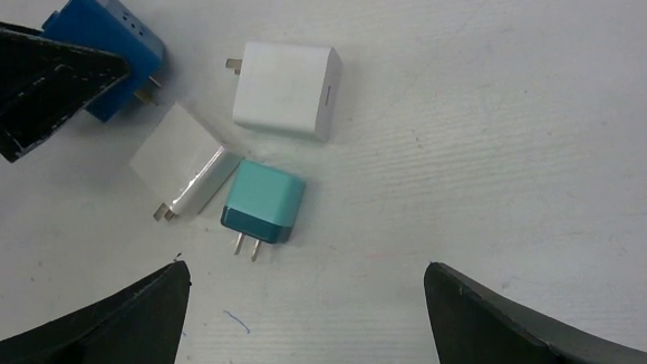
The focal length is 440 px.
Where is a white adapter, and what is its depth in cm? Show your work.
Location: (287, 88)
Opposite edges: (238, 87), (336, 94)
Span in the image = √((336 - 238)² + (94 - 87)²) = 98 px
True span ≈ 6.0 cm
Distance = focal length × true span / span in the image = 440 × 6.0 / 98 = 26.9 cm
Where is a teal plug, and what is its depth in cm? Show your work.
Location: (262, 203)
Opposite edges: (226, 201), (292, 225)
Span in the image = √((292 - 226)² + (225 - 201)²) = 70 px
True span ≈ 4.4 cm
Distance = focal length × true span / span in the image = 440 × 4.4 / 70 = 27.7 cm
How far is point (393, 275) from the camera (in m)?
0.272
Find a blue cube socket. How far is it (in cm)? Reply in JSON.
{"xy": [94, 19], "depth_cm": 25.3}
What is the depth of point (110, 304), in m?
0.105
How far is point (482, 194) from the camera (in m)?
0.258
